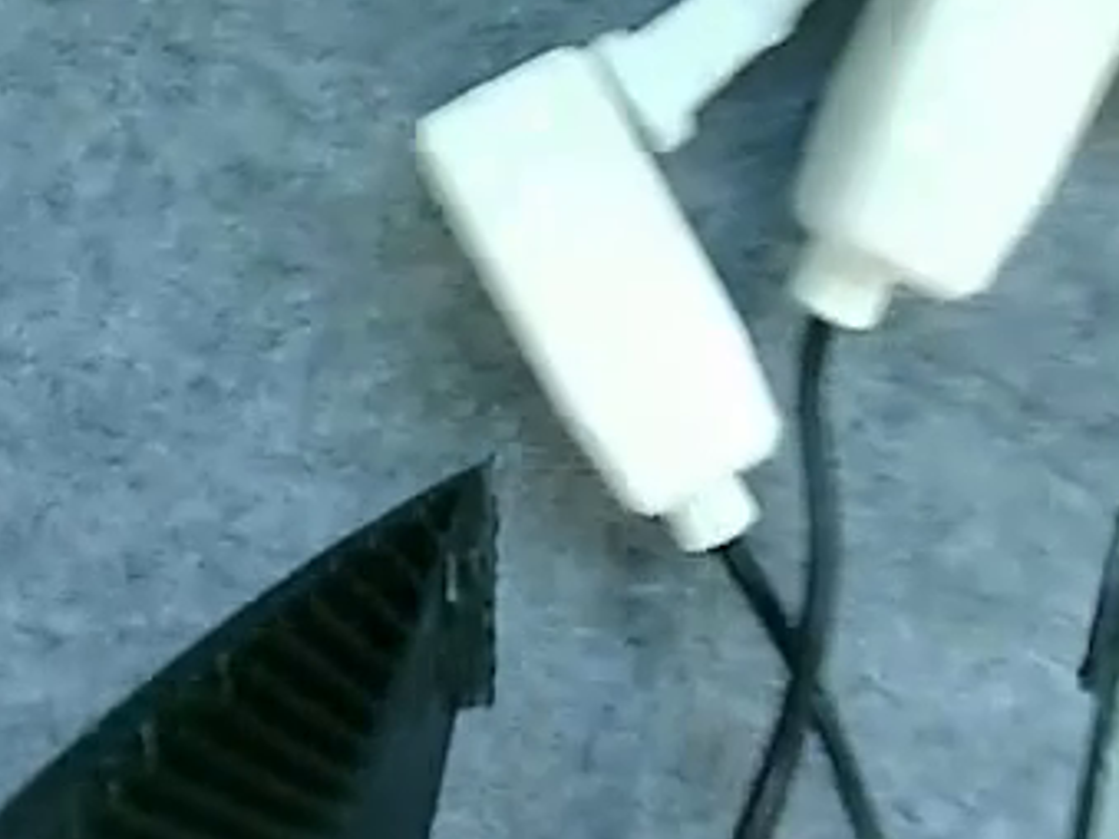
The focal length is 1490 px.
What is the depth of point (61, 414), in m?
0.186
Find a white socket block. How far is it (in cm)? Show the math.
Location: (556, 196)
Edges: (492, 83), (738, 532)
Size in the image = sqrt((738 - 492)^2 + (532 - 83)^2) = 512 px
Real size ≈ 5.5 cm
Depth = focal length * real size / size in the image = 1490 * 5.5 / 512 = 16.0 cm
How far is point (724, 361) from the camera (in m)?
0.153
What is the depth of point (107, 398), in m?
0.185
